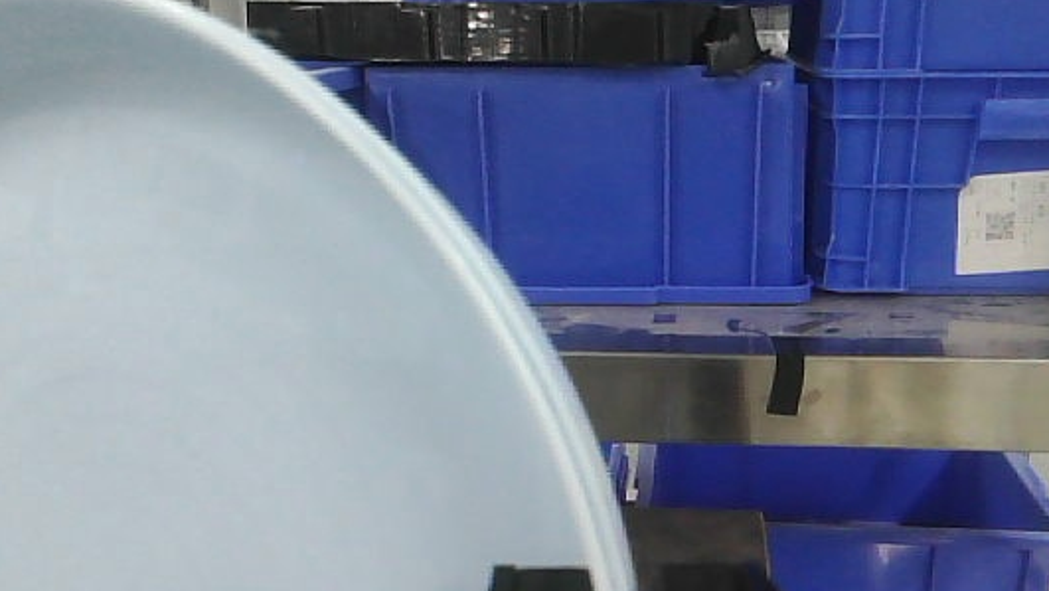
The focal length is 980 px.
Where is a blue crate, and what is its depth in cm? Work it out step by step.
Pixel: (619, 184)
Edge pixels: (587, 70), (589, 301)
Size in pixels = sqrt((589 - 587)^2 + (301 - 70)^2) = 231 px
Actual size: about 17.3 cm
Depth = focal length * actual size / size in pixels = 980 * 17.3 / 231 = 73.4 cm
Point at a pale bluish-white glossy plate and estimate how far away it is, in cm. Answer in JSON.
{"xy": [287, 412], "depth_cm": 14.2}
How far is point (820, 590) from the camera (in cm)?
119.3
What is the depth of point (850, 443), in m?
0.606
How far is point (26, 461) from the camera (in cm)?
15.0
